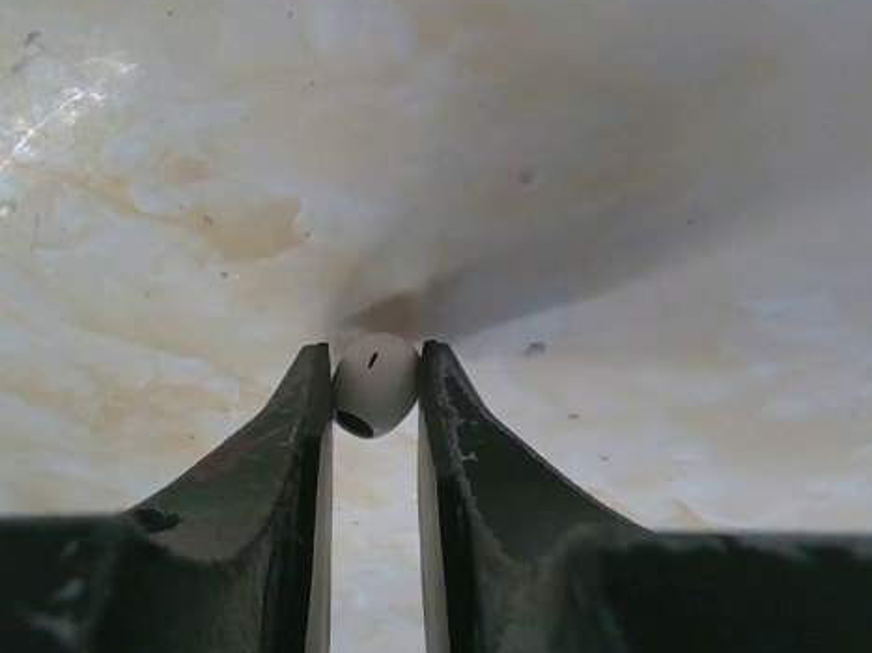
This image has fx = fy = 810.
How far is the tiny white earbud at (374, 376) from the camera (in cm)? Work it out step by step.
Actual size ≈ 1.8 cm
Edge pixels: (369, 438), (378, 334)
Apparent size = √((378 − 369)² + (438 − 334)²) = 104 px
Distance from the camera = focal length × actual size / apparent size = 810 × 1.8 / 104 = 14.0 cm
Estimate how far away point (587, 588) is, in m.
0.033
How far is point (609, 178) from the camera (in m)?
0.118
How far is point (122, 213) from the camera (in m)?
0.134
